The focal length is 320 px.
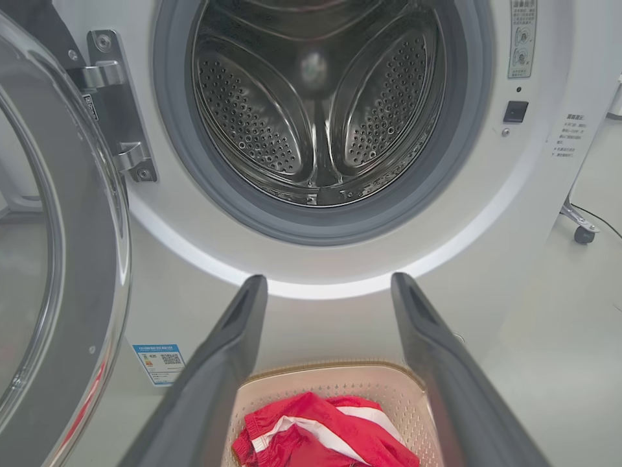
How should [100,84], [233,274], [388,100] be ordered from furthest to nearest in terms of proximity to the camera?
1. [388,100]
2. [233,274]
3. [100,84]

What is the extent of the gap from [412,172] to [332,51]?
0.34 meters

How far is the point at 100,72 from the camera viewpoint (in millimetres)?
263

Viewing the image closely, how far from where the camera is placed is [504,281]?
0.41 m

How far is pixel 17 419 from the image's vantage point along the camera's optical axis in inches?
7.17

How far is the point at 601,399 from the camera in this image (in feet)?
1.63

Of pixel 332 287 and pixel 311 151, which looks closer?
pixel 332 287

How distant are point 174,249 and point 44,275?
156 mm

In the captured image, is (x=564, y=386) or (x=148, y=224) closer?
(x=148, y=224)

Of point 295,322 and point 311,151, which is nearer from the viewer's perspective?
point 295,322

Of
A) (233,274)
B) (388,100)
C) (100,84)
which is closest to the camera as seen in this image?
(100,84)

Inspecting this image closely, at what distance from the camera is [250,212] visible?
1.182 ft

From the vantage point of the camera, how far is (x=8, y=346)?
0.611 ft

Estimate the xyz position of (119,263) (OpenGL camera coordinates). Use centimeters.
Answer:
(-11.1, -1.8, -18.4)

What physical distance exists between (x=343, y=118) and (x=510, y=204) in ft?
1.27

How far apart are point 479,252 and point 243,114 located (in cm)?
51.6

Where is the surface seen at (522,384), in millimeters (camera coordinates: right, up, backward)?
(380, -272, -525)

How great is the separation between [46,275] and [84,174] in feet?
0.28

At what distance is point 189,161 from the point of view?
1.071ft

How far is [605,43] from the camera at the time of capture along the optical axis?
264mm

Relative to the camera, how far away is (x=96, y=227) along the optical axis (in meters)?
0.19

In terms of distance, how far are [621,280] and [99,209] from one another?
3.719 feet

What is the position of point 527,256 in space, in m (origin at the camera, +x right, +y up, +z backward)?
(0.279, -0.030, -0.389)
